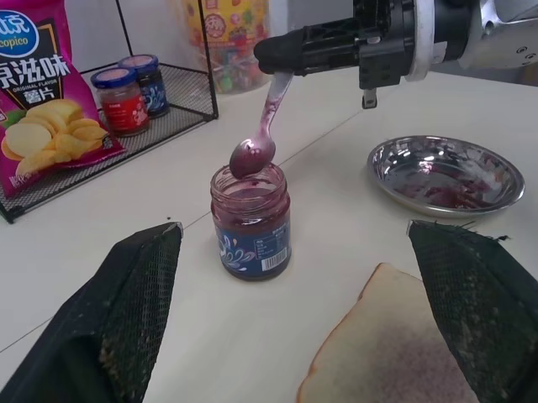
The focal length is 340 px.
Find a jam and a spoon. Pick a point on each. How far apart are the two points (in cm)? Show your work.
Jam: at (249, 205), depth: about 21.6 cm
Spoon: at (253, 154), depth: about 22.4 cm
Offset in the image plane: about 3.4 cm
Depth offset = 22.4 - 21.6 = 0.8 cm
Straight-line distance = sqrt(offset in the image plane^2 + depth offset^2) = sqrt(3.4^2 + 0.8^2) = 3.5 cm
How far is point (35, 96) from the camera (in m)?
0.33
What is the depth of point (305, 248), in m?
0.28
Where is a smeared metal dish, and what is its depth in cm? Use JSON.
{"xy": [450, 178], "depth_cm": 33.7}
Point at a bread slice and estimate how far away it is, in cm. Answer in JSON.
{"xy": [385, 354], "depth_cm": 19.5}
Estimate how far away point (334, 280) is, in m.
0.25
